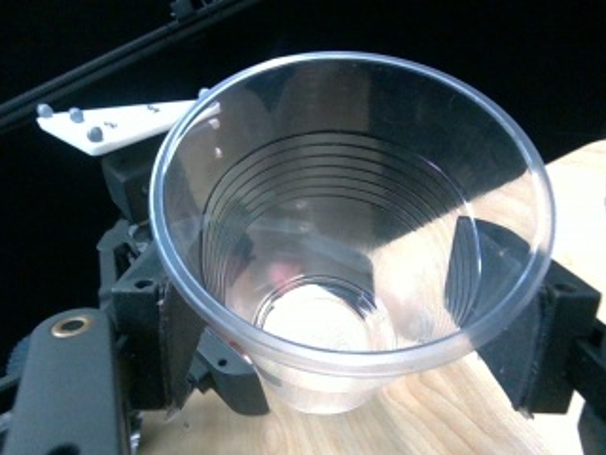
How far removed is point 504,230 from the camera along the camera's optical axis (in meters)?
0.082

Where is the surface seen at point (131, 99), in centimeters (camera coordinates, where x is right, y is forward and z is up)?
(-34.6, 81.9, 25.8)

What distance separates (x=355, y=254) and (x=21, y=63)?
88.5cm

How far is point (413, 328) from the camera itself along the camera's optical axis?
0.423 ft

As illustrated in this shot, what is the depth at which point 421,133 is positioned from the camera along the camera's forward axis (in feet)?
0.323

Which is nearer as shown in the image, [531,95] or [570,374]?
[570,374]

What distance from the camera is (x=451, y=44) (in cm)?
97.0

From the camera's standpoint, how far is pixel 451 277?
0.331ft

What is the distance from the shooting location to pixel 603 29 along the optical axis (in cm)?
109.2

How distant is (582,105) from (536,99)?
0.546ft

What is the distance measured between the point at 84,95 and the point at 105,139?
28.66 inches

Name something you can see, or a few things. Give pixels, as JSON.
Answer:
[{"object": "cup", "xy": [355, 236]}]

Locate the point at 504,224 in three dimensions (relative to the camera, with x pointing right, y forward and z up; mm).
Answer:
(40, 83, 1)

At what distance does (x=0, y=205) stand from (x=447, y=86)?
3.234 feet

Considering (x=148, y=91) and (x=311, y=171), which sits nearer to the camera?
(x=311, y=171)

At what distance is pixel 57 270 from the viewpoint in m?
0.898

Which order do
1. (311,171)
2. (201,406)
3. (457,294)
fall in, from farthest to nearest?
(201,406), (311,171), (457,294)

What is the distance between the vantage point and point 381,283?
0.158 m
